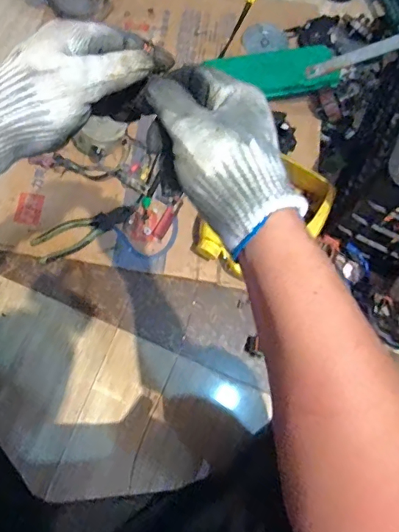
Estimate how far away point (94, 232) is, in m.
0.837
